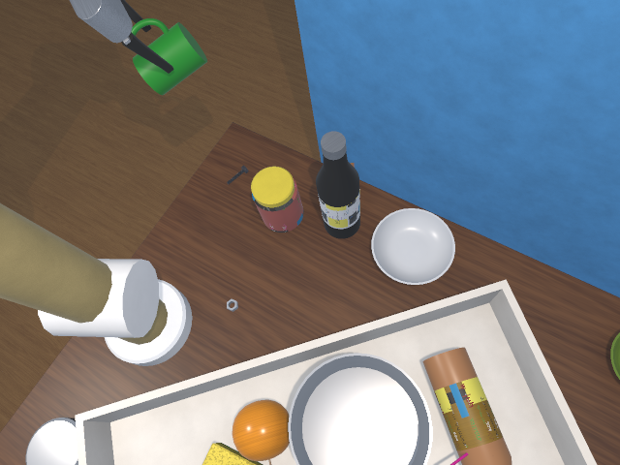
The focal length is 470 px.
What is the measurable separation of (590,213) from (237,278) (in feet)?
2.398

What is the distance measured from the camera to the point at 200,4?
2.179 m

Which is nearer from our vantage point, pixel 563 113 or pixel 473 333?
pixel 473 333

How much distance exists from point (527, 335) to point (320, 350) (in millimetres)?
269

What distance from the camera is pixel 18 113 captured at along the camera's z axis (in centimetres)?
203.4

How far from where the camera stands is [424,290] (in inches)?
28.10

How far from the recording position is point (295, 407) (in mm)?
591

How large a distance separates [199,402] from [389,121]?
715mm

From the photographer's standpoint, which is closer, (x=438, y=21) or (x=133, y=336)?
(x=133, y=336)

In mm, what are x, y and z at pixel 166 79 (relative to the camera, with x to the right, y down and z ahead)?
(-237, -251, 776)

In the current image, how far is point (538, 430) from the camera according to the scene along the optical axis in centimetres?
62.0

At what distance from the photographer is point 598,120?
0.762 m

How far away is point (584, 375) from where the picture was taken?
2.110 feet

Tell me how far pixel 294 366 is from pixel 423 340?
19.1 centimetres

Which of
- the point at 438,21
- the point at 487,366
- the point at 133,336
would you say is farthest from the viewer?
the point at 438,21

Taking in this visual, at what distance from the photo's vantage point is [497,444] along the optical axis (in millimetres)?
570

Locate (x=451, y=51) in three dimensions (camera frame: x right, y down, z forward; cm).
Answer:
(24.1, -30.7, 80.2)
